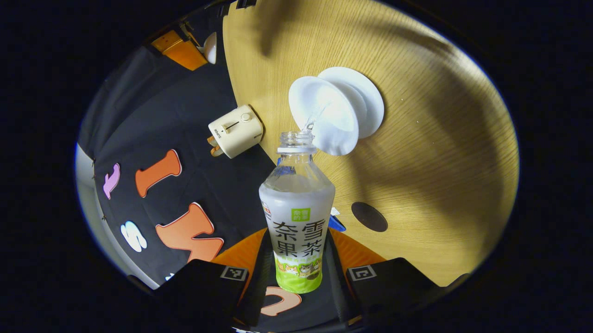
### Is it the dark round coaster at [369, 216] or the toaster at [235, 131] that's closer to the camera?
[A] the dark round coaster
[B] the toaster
[A]

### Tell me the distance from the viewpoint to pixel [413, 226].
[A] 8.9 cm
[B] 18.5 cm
[B]

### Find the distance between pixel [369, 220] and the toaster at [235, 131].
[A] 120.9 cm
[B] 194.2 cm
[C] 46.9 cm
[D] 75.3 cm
[C]

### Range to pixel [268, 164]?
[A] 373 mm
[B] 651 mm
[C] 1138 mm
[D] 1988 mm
[B]

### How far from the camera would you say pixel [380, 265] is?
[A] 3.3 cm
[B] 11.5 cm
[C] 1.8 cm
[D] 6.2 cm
[D]

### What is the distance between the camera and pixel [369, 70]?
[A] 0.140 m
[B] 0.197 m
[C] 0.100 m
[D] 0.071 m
[C]

